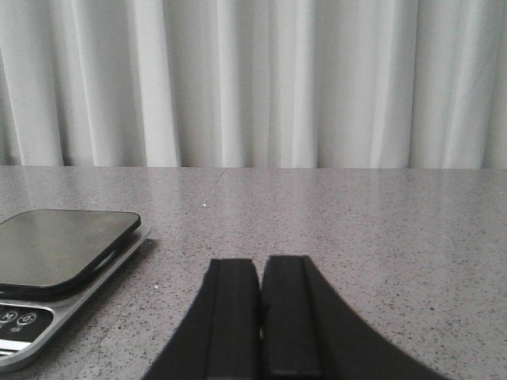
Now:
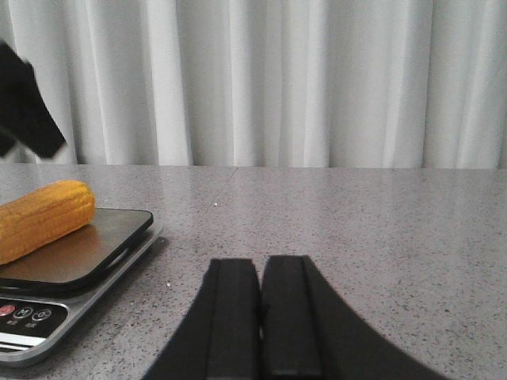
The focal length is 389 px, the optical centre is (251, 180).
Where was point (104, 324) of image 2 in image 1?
[90, 327]
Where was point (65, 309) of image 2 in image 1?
[50, 312]
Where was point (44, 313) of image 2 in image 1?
[29, 317]
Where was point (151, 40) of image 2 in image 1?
[138, 41]
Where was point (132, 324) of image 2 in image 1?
[119, 327]
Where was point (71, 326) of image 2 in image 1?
[57, 330]
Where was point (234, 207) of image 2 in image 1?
[223, 208]
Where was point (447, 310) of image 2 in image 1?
[432, 308]
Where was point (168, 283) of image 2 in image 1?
[156, 286]
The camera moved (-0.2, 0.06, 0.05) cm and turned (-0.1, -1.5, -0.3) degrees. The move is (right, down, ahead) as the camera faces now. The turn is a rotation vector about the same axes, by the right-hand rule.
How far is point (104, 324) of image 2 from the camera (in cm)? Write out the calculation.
Match in image 1: (90, 327)
Lens distortion: small
With the camera's turn undone = (90, 327) rotated by (0.1, 1.5, 0.3) degrees = (101, 324)
Disparity in x = 101 - 104 = -3 px, too small to triangulate
Depth by eye ~ 29.9 cm
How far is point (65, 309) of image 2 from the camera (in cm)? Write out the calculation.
Match in image 1: (50, 312)
Lens distortion: small
With the camera's turn undone = (50, 312) rotated by (0.1, 1.5, 0.3) degrees = (62, 309)
Disparity in x = 62 - 65 = -3 px, too small to triangulate
Depth by eye ~ 28.3 cm
